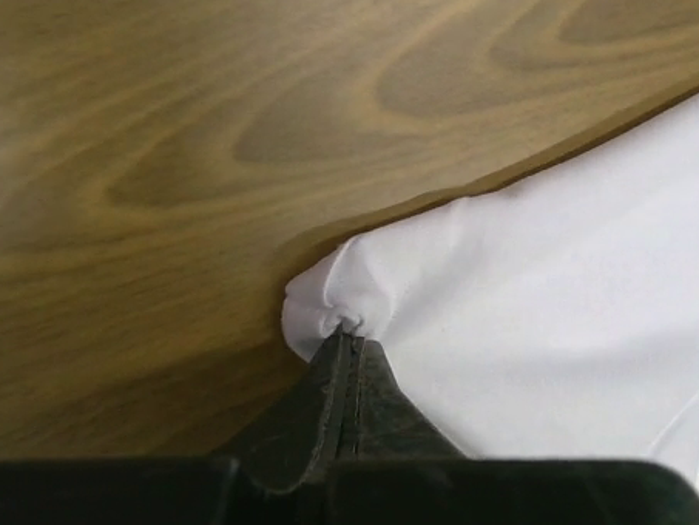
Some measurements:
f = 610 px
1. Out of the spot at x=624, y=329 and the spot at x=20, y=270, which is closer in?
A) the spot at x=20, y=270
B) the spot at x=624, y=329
A
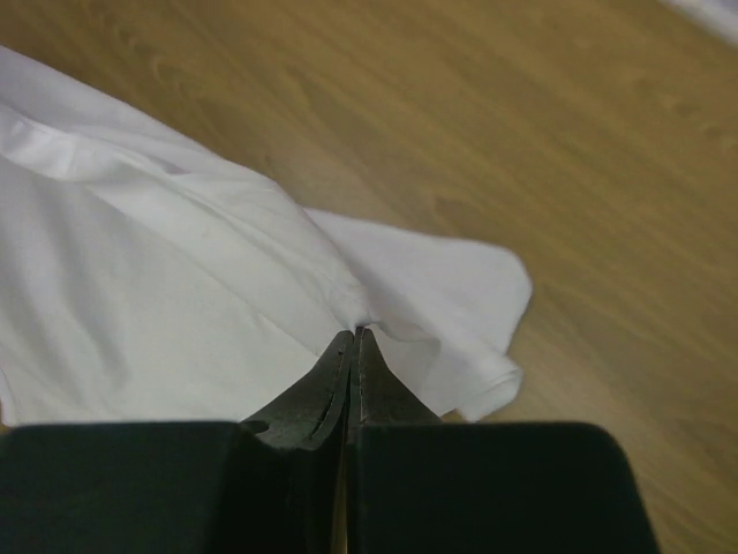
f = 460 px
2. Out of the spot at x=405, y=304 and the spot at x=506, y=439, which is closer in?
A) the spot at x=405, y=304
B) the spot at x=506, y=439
B
